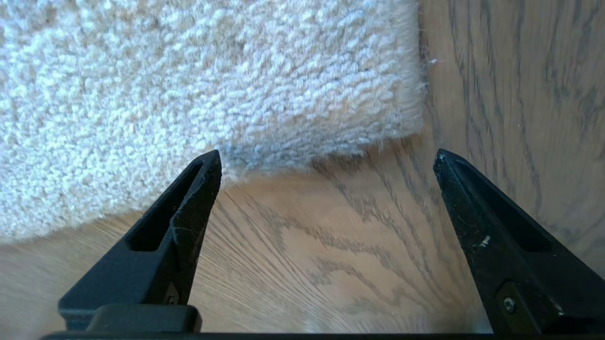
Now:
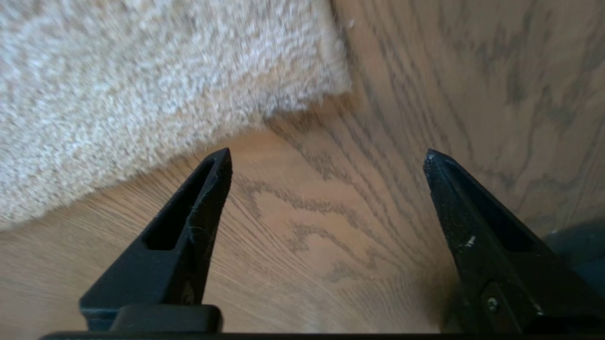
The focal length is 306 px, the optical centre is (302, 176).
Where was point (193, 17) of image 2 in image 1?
[241, 41]
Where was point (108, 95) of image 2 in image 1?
[127, 122]
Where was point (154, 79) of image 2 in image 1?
[184, 110]
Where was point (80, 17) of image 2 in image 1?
[101, 32]
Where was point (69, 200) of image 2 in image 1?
[76, 223]
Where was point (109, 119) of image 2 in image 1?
[127, 148]
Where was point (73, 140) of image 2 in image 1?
[84, 167]
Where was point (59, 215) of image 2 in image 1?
[66, 233]
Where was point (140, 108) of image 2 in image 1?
[164, 139]
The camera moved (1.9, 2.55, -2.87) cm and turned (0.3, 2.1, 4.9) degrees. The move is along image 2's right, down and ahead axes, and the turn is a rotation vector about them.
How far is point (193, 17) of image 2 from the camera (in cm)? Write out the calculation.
Match in image 1: (241, 41)
Lens distortion: small
Without the rotation = (241, 41) rotated by (-0.3, -2.1, -4.9) degrees = (218, 48)
Parallax in y = 48 - 17 = 31 px
Pixels from centre = 48 - 176 = -128 px
Depth = (focal length × move down - pixels from centre × move ahead) / parallax = (306 × 2.55 - (-128) × (-2.87)) / 31 = (780.3 - 367.36) / 31 = 412.94 / 31 = 13.3 cm
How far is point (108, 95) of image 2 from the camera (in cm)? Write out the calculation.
Match in image 1: (127, 122)
Lens distortion: small
Without the rotation = (127, 122) rotated by (-0.3, -2.1, -4.9) degrees = (108, 138)
Parallax in y = 138 - 95 = 43 px
Pixels from centre = 138 - 176 = -38 px
Depth = (focal length × move down - pixels from centre × move ahead) / parallax = (306 × 2.55 - (-38) × (-2.87)) / 43 = (780.3 - 109.06) / 43 = 671.24 / 43 = 15.6 cm
